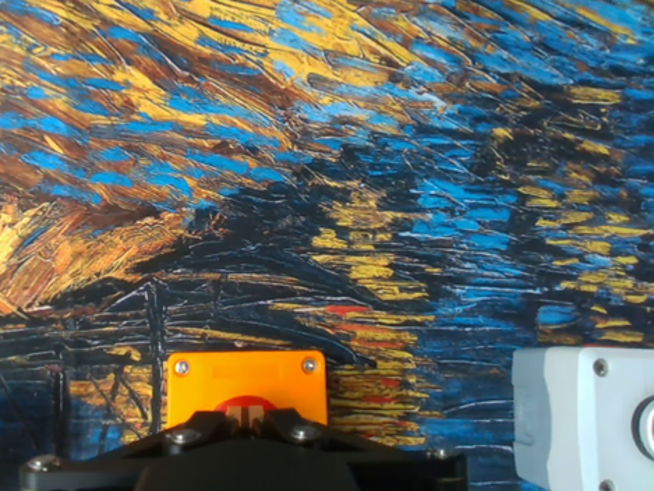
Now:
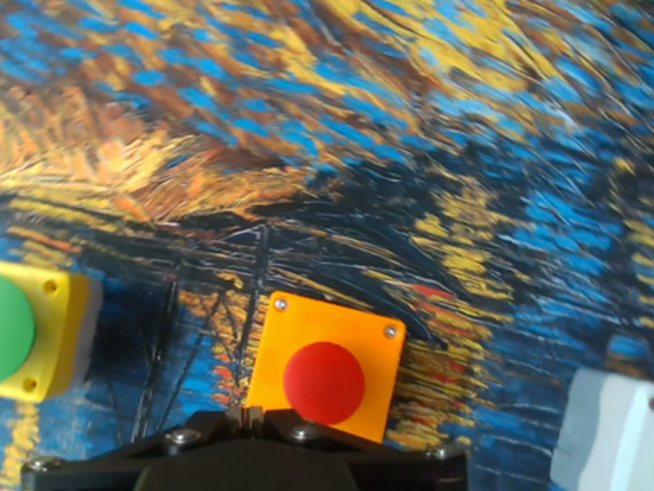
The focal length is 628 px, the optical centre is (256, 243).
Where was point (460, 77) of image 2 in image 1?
[320, 82]
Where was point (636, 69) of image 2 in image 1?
[489, 36]
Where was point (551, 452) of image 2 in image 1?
[511, 447]
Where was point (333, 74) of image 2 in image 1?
[190, 105]
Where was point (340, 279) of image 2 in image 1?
[248, 321]
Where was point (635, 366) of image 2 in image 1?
[568, 332]
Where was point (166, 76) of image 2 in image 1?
[4, 144]
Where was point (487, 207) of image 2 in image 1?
[379, 207]
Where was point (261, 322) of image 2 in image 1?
[167, 393]
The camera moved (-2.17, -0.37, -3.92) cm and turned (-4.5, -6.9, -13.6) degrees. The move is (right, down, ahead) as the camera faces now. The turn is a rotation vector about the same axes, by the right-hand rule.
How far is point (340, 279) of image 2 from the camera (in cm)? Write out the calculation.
Same point in image 1: (248, 321)
Lens distortion: small
Corrected for the turn = (248, 321) rotated by (4.5, 6.9, 13.6) degrees = (311, 277)
Shift in x = 311 - 340 = -29 px
Pixels from centre = 311 - 256 = 55 px
Depth = (focal length × move right - pixels from centre × move ahead) / shift = (628 × (-2.17) - 55 × (-3.92)) / (-29) = (-1362.76 - (-215.6)) / (-29) = -1147.16 / (-29) = 39.6 cm
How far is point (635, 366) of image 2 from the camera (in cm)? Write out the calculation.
Same point in image 1: (568, 332)
Lens distortion: small
Corrected for the turn = (568, 332) rotated by (4.5, 6.9, 13.6) degrees = (637, 371)
Shift in y = 371 - 366 = 5 px, too small to triangulate
Depth by eye ≈ 37.8 cm
